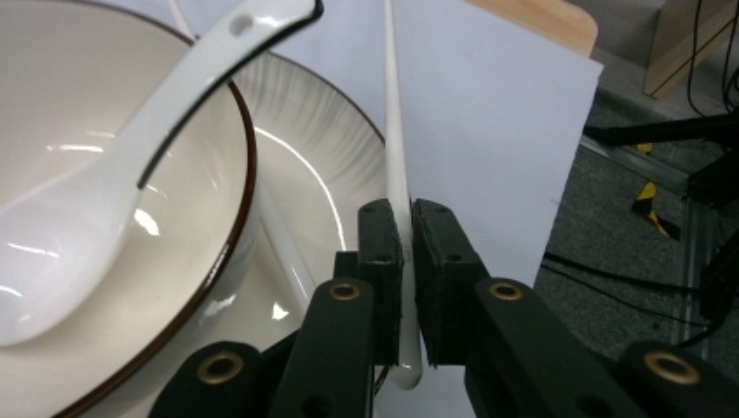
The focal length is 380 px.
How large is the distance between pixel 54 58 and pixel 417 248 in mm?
115

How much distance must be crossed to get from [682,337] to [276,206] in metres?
1.010

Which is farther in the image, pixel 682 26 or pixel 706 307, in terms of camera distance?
pixel 682 26

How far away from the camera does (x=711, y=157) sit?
1070 millimetres

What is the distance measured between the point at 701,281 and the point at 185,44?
44.95 inches

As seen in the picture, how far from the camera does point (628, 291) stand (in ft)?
2.773

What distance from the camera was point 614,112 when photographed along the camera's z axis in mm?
1103

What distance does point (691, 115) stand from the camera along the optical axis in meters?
1.133

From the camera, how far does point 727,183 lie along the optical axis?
92.5cm

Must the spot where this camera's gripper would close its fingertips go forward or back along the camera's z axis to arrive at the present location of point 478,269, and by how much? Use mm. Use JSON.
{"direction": "back", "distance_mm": 35}

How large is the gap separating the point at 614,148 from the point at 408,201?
115.8cm

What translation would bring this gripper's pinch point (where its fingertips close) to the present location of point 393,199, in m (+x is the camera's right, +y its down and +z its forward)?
(-0.001, -0.012, 0.007)

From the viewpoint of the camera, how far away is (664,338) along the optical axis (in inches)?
31.67

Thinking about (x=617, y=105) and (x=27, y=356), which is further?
(x=617, y=105)

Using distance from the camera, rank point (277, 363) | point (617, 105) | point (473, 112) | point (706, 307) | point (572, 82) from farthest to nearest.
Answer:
point (617, 105) → point (706, 307) → point (572, 82) → point (473, 112) → point (277, 363)

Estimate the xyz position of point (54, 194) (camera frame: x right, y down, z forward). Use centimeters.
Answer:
(-9.2, -0.5, 11.0)

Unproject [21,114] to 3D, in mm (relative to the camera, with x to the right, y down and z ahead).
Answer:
(-104, -29, 113)

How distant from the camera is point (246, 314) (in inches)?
5.32

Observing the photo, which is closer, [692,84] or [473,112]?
[473,112]

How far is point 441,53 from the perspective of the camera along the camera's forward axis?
0.224 m

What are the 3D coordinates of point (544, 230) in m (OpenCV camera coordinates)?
(0.082, 0.010, 0.175)

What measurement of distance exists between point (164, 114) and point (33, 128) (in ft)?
0.183

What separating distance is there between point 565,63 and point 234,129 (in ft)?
0.727

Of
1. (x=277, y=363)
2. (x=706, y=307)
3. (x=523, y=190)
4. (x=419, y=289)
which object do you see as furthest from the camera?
(x=706, y=307)

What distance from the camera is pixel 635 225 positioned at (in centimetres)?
93.2

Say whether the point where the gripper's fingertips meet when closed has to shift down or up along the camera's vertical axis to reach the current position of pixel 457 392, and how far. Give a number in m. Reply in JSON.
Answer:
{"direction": "down", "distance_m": 0.058}

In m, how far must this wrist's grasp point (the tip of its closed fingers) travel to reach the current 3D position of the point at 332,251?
0.043
